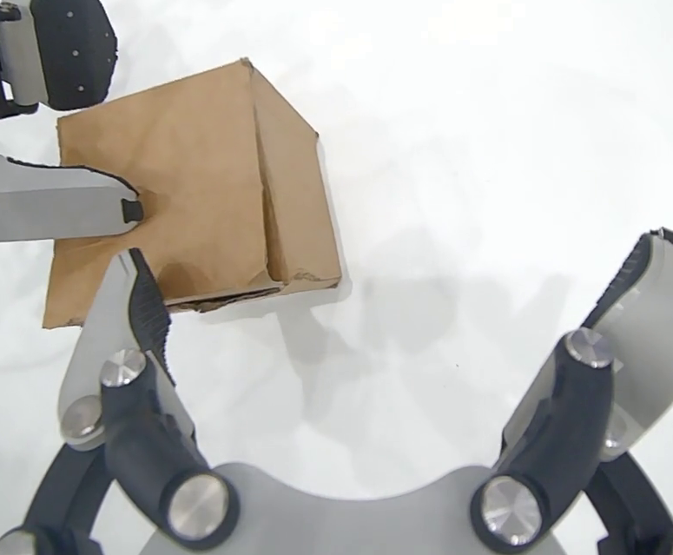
Between the spot at [669, 224] and the carton at [196, 163], the one that comes first in depth is the carton at [196, 163].
The spot at [196, 177] appears at a camera distance of 14 cm.
When the spot at [613, 547] and the spot at [337, 458] are compared by distance to the camera, the closer is the spot at [613, 547].
The z-distance from the camera to the spot at [243, 440] is 24 cm.
From the lens, the spot at [373, 364] is about 22 cm away.
By my estimate, the spot at [533, 134] is 19 cm from the camera.
